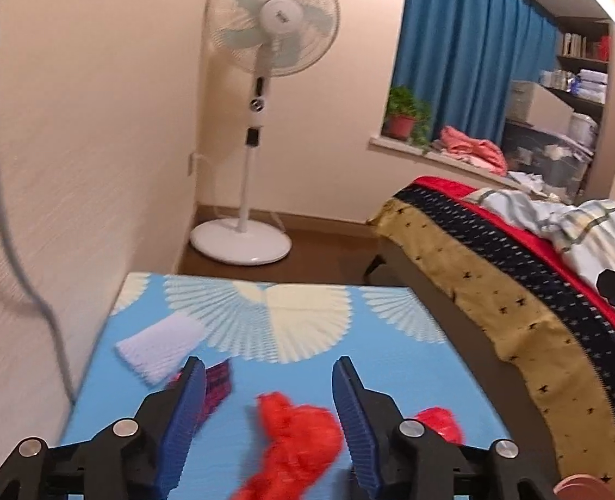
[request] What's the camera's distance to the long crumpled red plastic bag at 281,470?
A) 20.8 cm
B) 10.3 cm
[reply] A
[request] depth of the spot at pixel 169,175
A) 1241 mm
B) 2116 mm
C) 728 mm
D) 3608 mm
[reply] C
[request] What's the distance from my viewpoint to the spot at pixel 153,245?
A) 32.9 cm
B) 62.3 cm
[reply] B
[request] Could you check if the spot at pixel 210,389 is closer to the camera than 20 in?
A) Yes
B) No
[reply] A
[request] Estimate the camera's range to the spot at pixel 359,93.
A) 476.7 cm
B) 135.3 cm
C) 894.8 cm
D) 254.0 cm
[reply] B
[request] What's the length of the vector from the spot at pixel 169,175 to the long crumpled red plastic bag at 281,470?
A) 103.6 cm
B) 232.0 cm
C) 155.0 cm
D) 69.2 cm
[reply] D
